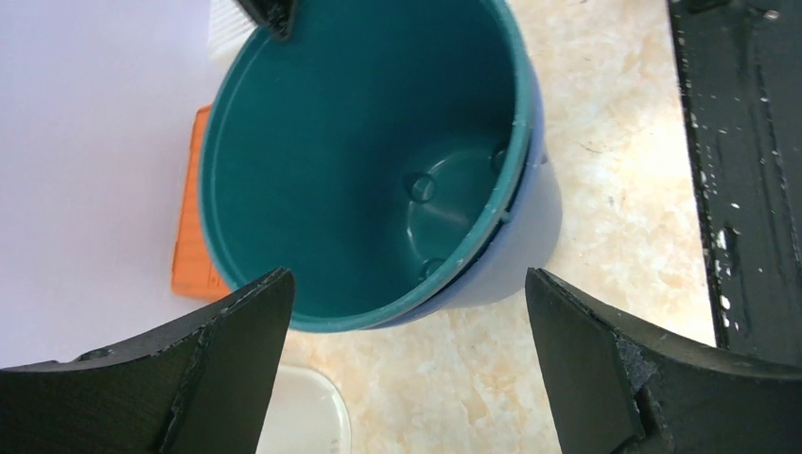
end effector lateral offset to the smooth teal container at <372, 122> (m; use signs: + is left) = 0.039
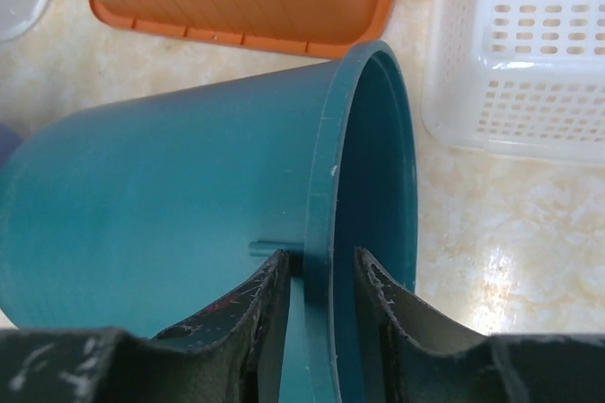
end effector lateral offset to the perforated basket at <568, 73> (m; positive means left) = -0.161
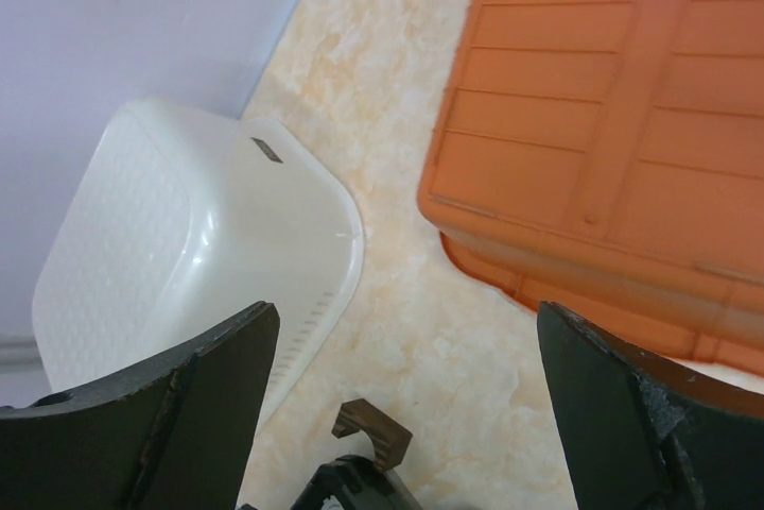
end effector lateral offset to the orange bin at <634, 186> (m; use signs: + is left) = -0.108
